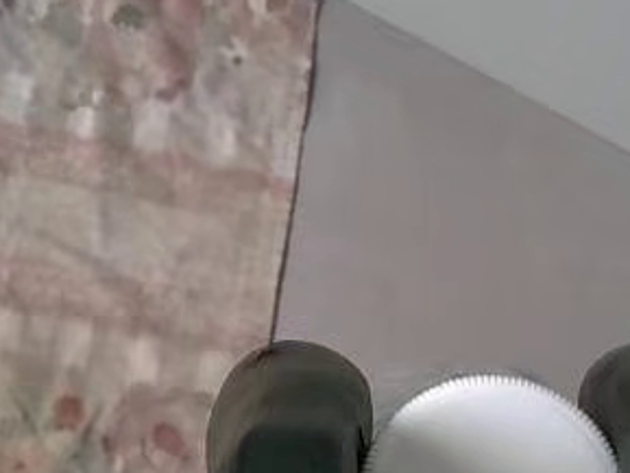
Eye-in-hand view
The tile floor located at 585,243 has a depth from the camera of 631 mm.
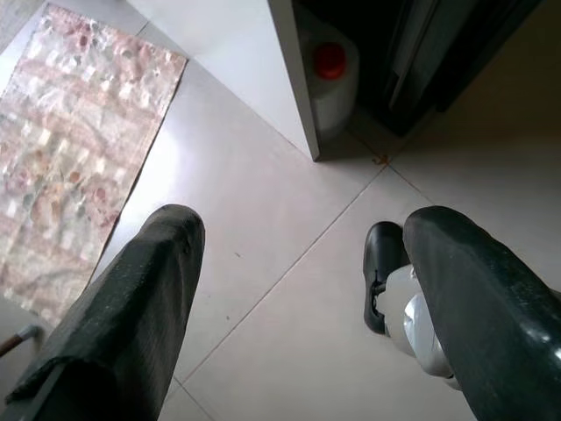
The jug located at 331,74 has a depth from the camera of 452 mm.
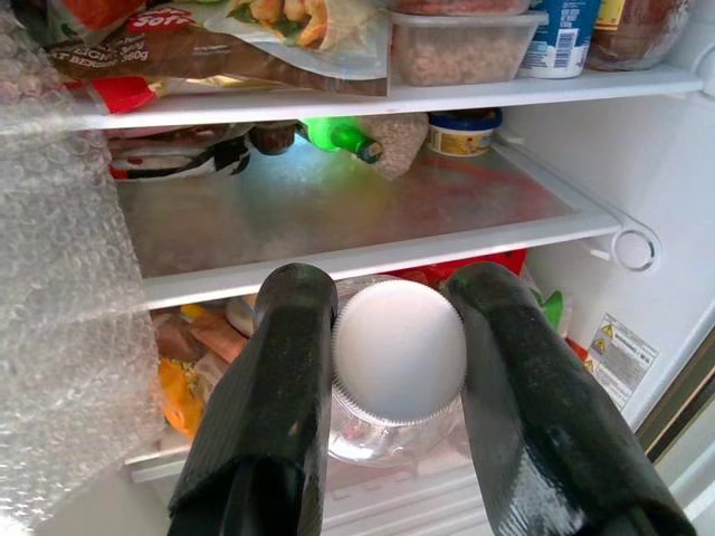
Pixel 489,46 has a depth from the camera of 320 mm.
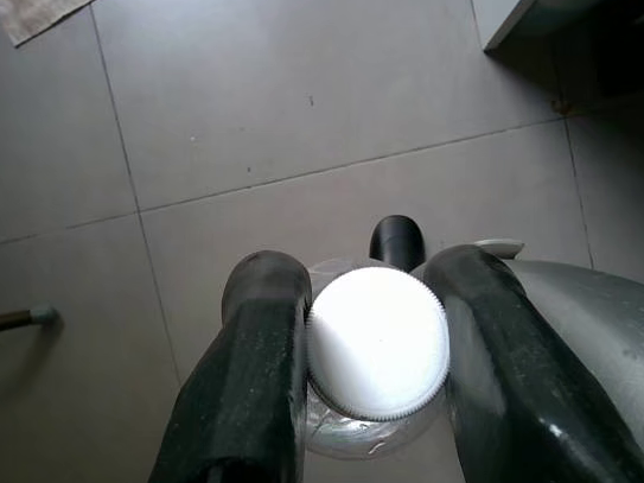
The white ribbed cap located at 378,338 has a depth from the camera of 85 mm.
